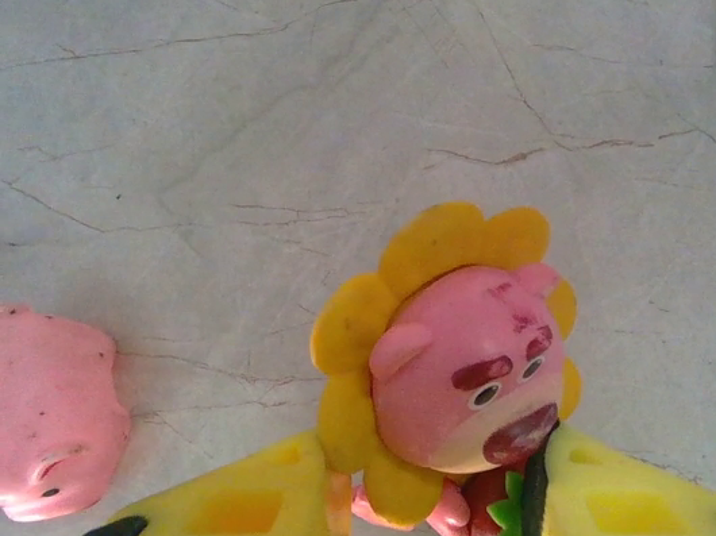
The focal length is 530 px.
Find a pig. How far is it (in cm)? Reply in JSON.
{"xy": [56, 423], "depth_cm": 11.3}
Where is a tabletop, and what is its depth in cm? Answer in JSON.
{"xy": [203, 97], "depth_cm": 14.3}
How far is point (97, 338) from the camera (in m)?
0.127
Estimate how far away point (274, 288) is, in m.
0.136
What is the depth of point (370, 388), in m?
0.083
